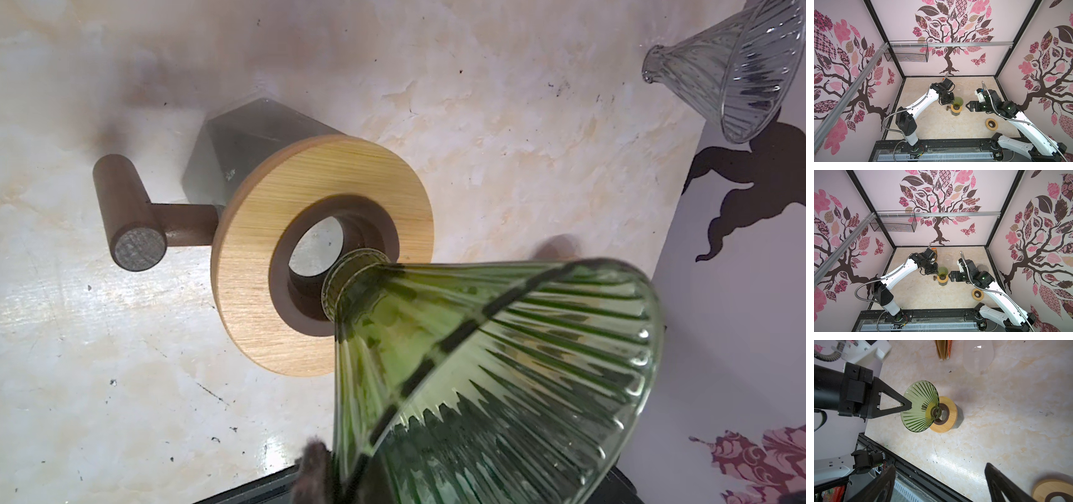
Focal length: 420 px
how far between the surface at (304, 310) and the wooden stand seen at (248, 274)
Give it in m.
Answer:
approximately 0.031 m
What distance is the surface at (98, 272) from the camera at in m?
Answer:
approximately 0.212 m
how far away is the surface at (41, 8) from the camera in this shot
Give it in m.
Answer:
approximately 0.159 m
